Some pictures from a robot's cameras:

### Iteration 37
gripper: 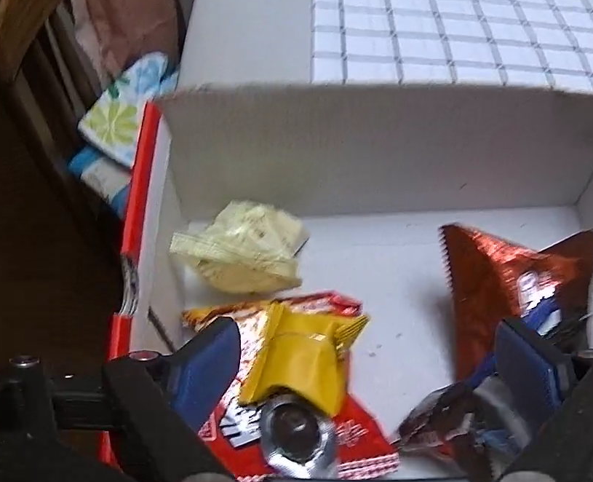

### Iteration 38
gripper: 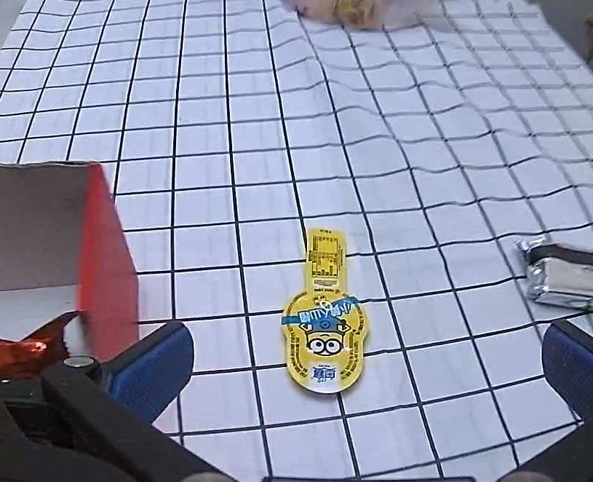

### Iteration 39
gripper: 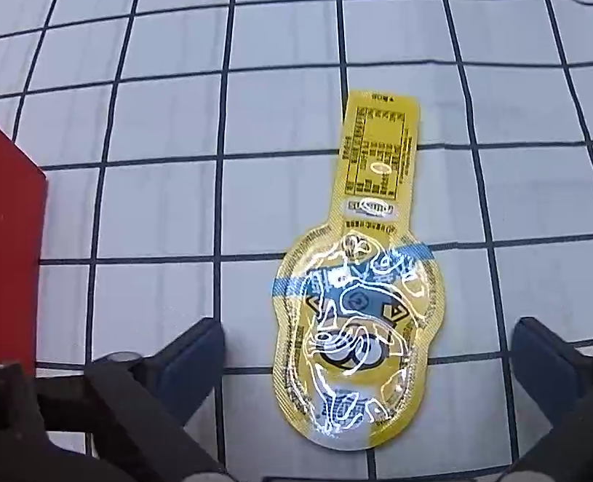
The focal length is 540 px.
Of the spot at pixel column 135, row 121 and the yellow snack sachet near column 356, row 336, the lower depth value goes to the yellow snack sachet near column 356, row 336.
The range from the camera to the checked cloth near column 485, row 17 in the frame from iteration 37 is 48.4 cm.
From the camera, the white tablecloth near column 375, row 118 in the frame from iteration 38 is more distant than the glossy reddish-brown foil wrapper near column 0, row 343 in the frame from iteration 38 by 21.0 cm.
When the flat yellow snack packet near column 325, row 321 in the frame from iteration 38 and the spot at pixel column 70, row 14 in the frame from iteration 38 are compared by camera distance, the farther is the spot at pixel column 70, row 14 in the frame from iteration 38.
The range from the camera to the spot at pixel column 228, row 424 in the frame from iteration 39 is 16.7 cm.
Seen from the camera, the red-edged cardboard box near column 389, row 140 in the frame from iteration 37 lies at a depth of 30.0 cm.
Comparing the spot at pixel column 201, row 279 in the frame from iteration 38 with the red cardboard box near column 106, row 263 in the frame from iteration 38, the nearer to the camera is the red cardboard box near column 106, row 263 in the frame from iteration 38.
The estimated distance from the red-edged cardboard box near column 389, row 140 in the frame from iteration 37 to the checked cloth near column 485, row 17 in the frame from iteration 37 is 28.0 cm.
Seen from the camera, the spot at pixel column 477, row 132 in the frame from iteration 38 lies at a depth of 46.4 cm.
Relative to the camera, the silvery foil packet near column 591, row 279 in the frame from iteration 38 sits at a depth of 34.0 cm.
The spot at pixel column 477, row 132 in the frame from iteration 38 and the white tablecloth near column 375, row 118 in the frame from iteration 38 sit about 9.5 cm from each other.
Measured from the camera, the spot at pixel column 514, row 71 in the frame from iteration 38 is 53.4 cm away.
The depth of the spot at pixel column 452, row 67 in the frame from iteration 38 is 53.0 cm.
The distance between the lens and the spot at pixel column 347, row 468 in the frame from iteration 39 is 16.0 cm.
